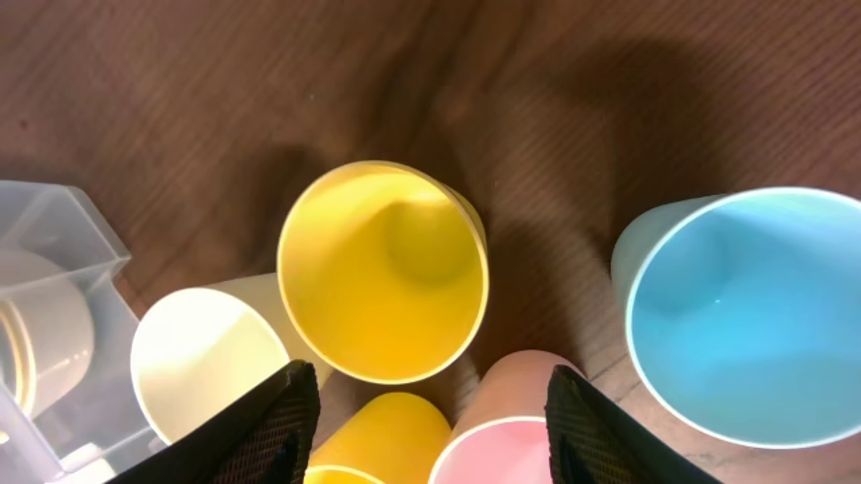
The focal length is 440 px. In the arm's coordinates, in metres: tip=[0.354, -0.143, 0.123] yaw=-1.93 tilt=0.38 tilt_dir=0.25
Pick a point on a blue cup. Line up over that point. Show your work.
Blue cup: pixel (736, 264)
Where the gripper would land: (464, 322)
Offset right in the picture ≈ 0.112 m
Offset up in the picture ≈ 0.013 m
Picture right, in the arm's axes = (cos(yaw), sin(yaw)) = (cos(-1.93), sin(-1.93)) = (-0.352, -0.936)
Picture up, in the arm's axes = (-sin(yaw), cos(yaw)) = (0.936, -0.352)
Move = offset right × picture right + offset up × picture up = 0.112 × (-0.352, -0.936) + 0.013 × (0.936, -0.352) = (-0.027, -0.109) m
New position = tip + move = (0.354, -0.143) + (-0.027, -0.109) = (0.327, -0.252) m
Length of the move = √((-0.027)² + (-0.109)²) = 0.112 m
Lined up already (within 0.02 m)? 0.112 ≥ 0.02, so no
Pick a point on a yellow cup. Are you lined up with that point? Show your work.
Yellow cup: pixel (384, 244)
Where the gripper would land: (464, 322)
Offset right in the picture ≈ -0.053 m
Offset up in the picture ≈ 0.016 m
Picture right, in the arm's axes = (cos(yaw), sin(yaw)) = (cos(-1.93), sin(-1.93)) = (-0.352, -0.936)
Picture up, in the arm's axes = (-sin(yaw), cos(yaw)) = (0.936, -0.352)
Move = offset right × picture right + offset up × picture up = -0.053 × (-0.352, -0.936) + 0.016 × (0.936, -0.352) = (0.034, 0.044) m
New position = tip + move = (0.354, -0.143) + (0.034, 0.044) = (0.388, -0.099) m
Length of the move = √(0.034² + 0.044²) = 0.056 m
Lined up (within 0.02 m)? 0.056 ≥ 0.02, so no
